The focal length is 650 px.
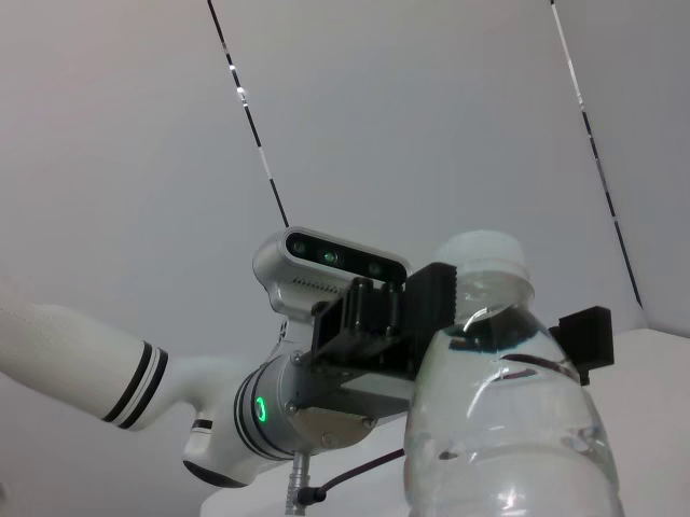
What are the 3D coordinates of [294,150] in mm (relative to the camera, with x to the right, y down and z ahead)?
(-68, -131, 775)

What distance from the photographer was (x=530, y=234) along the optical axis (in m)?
0.833

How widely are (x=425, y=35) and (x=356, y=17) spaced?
0.086m

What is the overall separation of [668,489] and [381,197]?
44.2 centimetres

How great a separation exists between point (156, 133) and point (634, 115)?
1.755ft

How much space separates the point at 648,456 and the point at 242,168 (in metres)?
0.512

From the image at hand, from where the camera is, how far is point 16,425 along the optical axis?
738mm

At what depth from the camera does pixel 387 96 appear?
788 millimetres

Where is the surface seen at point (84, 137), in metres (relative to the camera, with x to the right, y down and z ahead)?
(-0.298, -0.137, 0.733)

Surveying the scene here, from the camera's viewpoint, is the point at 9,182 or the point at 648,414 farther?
the point at 9,182

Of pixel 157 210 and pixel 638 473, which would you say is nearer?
pixel 638 473

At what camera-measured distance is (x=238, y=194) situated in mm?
768

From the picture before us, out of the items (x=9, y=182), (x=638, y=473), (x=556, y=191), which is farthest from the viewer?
(x=556, y=191)

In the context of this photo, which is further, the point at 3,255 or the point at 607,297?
the point at 607,297

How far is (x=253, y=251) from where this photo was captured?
2.559 feet

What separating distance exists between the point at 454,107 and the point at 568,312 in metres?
0.303

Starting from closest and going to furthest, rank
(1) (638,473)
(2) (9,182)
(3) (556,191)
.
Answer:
(1) (638,473) → (2) (9,182) → (3) (556,191)

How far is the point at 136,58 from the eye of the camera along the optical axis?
736 mm

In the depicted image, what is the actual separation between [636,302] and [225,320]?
52.8cm

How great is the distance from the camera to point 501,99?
81.0cm

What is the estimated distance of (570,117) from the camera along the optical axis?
0.826 m

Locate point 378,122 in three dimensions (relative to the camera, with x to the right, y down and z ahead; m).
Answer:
(0.032, -0.167, 0.789)

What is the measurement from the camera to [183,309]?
2.530 feet
